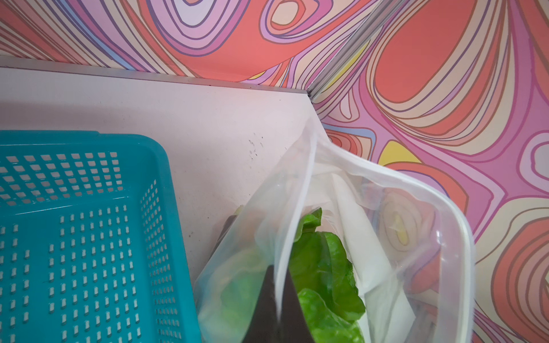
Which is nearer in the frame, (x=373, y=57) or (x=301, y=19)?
(x=301, y=19)

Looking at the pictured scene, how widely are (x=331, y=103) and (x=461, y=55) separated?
34.3 cm

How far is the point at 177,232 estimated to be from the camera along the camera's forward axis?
217 mm

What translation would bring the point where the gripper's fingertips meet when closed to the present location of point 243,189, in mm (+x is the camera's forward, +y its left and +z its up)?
(306, 68, 8)

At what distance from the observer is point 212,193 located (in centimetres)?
36.3

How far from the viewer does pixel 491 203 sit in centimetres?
42.2

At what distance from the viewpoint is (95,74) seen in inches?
13.71

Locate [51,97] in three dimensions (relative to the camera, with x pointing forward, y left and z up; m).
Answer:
(0.293, 0.345, 0.101)

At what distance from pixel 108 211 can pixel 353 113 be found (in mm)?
656

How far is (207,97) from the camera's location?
1.478 feet

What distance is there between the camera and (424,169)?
507 millimetres

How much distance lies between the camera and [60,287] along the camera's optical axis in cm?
22.2

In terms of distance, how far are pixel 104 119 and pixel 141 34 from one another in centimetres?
16.1

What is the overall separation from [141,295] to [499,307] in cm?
72.8

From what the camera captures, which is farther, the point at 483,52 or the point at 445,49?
the point at 445,49

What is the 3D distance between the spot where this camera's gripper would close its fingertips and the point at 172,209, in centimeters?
17.6

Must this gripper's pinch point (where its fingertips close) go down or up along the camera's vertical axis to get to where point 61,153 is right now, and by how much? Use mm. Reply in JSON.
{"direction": "up", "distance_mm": 65}

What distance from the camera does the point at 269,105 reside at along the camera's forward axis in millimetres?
555

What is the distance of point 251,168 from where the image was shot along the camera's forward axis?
1.420ft

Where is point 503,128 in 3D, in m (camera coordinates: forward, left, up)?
(0.393, -0.467, 0.076)

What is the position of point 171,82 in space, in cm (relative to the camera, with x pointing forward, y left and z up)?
(41.4, 22.7, 17.3)

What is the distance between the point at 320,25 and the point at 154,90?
1.411ft

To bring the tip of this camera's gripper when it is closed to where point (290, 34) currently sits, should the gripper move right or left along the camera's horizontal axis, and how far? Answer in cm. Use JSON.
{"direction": "right", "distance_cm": 3.7}

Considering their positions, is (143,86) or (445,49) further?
(445,49)

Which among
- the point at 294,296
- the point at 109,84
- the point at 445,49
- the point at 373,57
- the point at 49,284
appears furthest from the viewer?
the point at 373,57

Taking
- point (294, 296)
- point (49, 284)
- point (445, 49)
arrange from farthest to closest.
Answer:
1. point (445, 49)
2. point (49, 284)
3. point (294, 296)

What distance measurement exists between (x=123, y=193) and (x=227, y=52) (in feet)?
1.17
